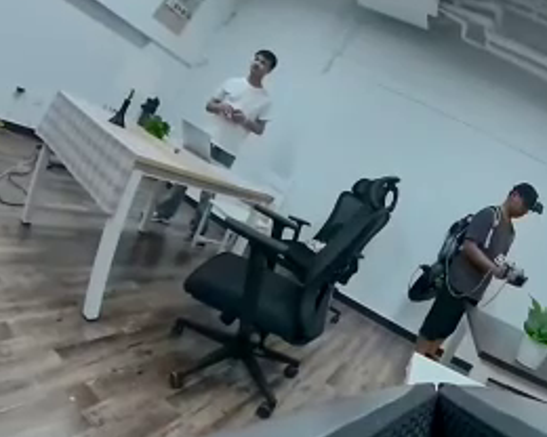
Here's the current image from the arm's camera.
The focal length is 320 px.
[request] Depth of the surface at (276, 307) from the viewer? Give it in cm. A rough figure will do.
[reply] 135
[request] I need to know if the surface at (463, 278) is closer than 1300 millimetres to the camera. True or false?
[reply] false
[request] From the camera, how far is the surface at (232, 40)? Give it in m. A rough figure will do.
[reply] 4.17
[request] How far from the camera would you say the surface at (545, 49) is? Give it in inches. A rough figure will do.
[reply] 82
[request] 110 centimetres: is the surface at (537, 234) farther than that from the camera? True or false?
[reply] true
